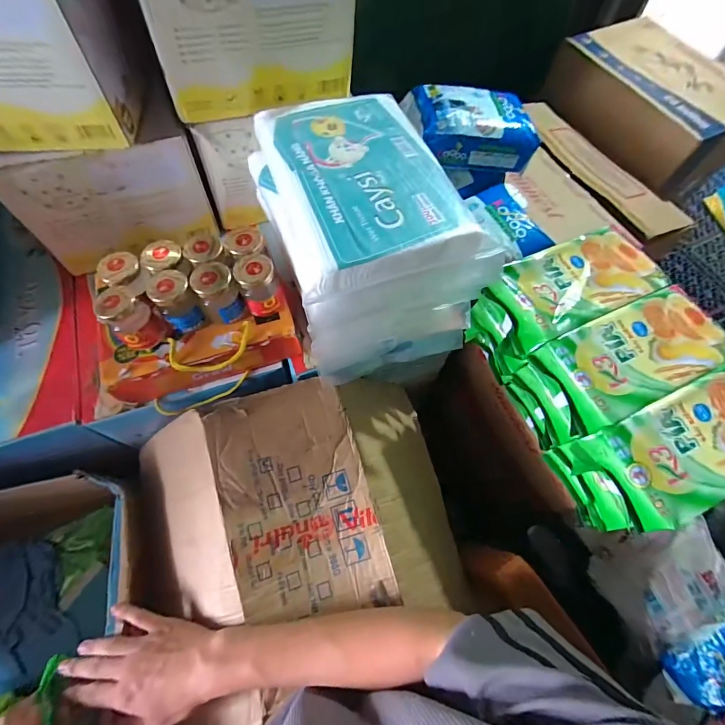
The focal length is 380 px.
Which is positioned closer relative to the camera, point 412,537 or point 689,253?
point 412,537

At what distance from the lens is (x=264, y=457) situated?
1.641ft

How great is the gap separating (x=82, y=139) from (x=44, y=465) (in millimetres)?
475

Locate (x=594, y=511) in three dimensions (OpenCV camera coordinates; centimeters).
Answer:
(28.5, 18.3, 46.5)

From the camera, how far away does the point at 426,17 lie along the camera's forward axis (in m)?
0.987

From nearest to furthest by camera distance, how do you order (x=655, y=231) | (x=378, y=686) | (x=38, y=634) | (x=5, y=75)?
(x=378, y=686)
(x=5, y=75)
(x=38, y=634)
(x=655, y=231)

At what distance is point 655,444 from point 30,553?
100.2cm

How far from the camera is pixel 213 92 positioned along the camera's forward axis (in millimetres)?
481

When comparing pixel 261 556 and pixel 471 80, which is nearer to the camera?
pixel 261 556

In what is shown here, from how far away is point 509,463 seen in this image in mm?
723

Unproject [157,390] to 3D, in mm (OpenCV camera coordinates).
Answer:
(-280, 38, 518)

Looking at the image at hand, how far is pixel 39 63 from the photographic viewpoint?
39.6 centimetres

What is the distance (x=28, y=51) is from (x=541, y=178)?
887 mm

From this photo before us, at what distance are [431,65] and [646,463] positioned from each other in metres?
1.160

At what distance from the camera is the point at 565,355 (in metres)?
0.427

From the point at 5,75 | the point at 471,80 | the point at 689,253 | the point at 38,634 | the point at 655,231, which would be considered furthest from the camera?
the point at 689,253

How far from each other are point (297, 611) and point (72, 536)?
0.521m

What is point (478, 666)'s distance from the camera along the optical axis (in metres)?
0.316

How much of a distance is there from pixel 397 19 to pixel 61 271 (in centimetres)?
102.7

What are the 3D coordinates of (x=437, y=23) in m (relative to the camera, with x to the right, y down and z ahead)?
(0.196, -0.890, 0.994)

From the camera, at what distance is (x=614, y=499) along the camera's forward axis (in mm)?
431

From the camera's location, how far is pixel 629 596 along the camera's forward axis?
22.76 inches

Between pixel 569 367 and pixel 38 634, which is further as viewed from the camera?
pixel 38 634
